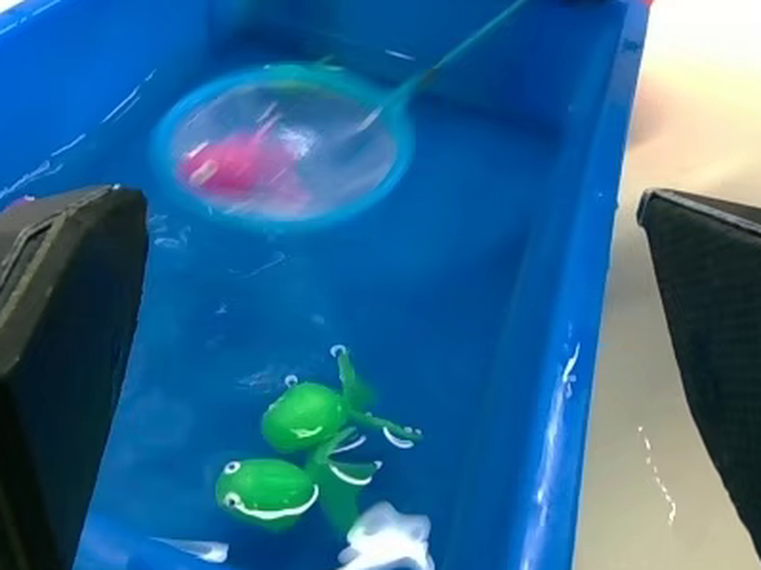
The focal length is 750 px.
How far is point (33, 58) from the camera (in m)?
0.23
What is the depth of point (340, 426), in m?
0.19
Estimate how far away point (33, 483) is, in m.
0.06
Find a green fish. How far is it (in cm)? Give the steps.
Location: (264, 490)
Opposite edges: (230, 514), (374, 474)
Span in the image = √((374 − 230)² + (514 − 474)²) = 149 px
Actual span ≈ 3.6 cm
Depth = focal length × actual span ÷ span in the image = 750 × 3.6 ÷ 149 = 18.1 cm
